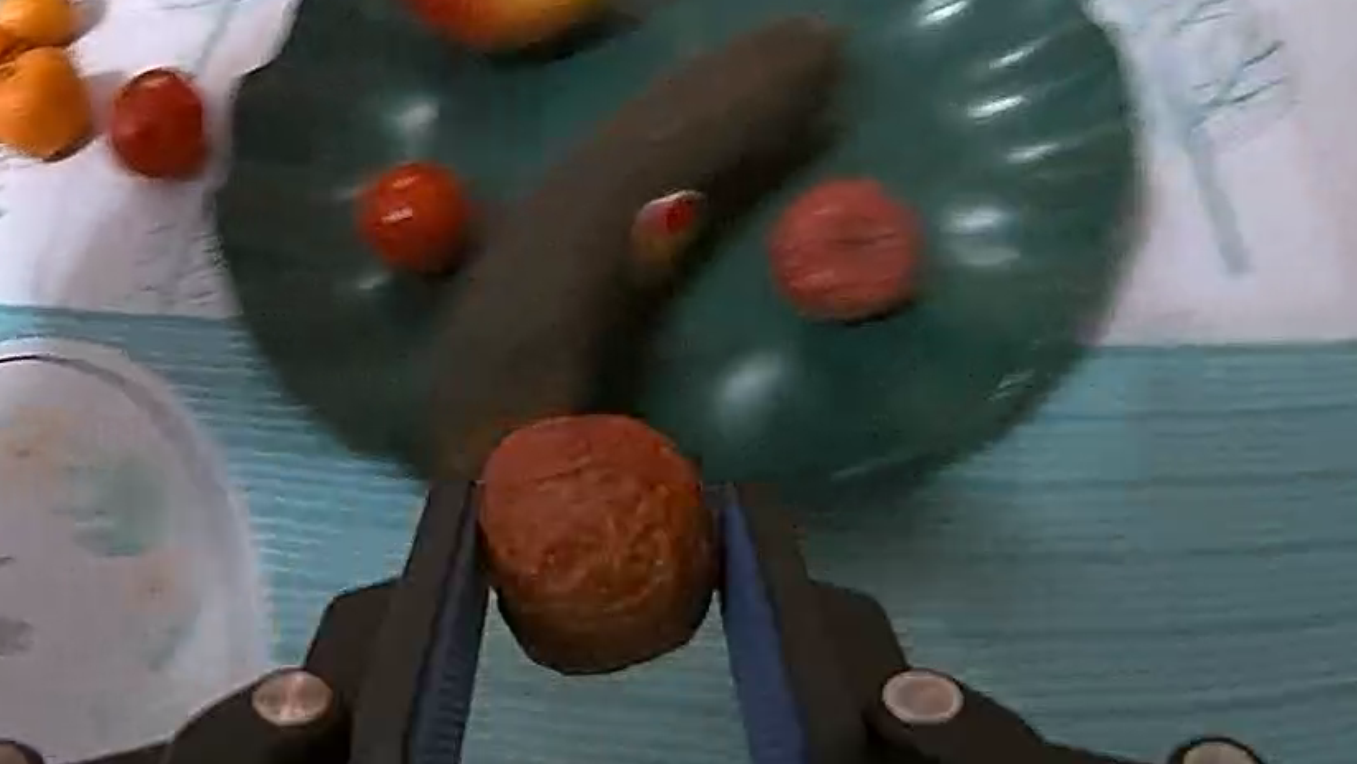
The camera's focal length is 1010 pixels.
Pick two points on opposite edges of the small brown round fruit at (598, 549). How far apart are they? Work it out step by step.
True size: about 3.0 cm
Edges: (572, 416), (622, 666)
Size in pixels = sqrt((622 - 572)^2 + (666 - 416)^2) = 255 px
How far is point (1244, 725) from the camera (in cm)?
15.5
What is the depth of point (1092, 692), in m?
0.168
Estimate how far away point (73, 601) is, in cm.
21.6
